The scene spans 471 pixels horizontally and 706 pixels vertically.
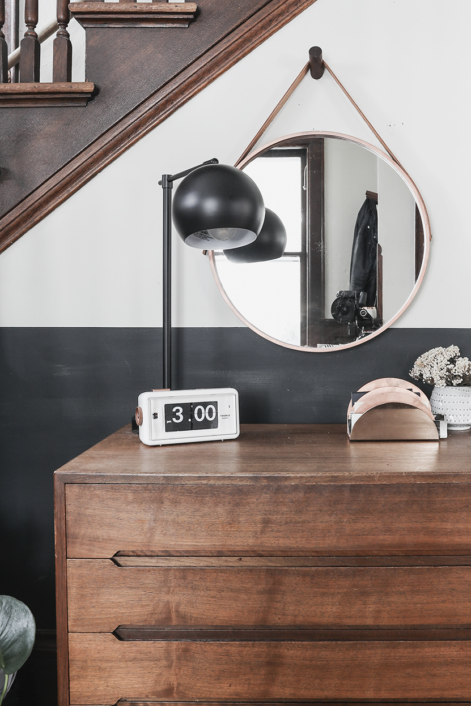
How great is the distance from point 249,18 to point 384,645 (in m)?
1.56

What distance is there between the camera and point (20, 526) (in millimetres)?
2066

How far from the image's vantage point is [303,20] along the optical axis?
1865 millimetres

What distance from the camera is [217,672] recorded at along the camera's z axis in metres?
1.48

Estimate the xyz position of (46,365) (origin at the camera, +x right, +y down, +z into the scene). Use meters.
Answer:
(-0.52, 0.03, 2.01)

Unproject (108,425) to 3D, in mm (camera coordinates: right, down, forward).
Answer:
(-350, 195, 2022)

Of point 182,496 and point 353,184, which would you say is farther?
point 353,184

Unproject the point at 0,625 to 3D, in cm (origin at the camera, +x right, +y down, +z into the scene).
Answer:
(-43, 50, 139)

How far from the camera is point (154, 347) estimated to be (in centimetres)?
199

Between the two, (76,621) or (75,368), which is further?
(75,368)

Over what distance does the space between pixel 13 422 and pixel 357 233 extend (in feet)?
3.56

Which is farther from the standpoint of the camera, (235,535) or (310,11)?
(310,11)

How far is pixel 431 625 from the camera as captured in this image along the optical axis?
146 centimetres

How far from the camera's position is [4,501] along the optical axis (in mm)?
2062

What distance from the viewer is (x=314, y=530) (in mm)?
1449

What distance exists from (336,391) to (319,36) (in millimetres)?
980

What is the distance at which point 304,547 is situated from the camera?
4.77ft

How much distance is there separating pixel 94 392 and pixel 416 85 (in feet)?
4.04

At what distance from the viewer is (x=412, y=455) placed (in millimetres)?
1554

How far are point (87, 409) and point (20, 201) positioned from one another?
1.98ft

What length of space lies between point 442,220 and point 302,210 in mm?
388
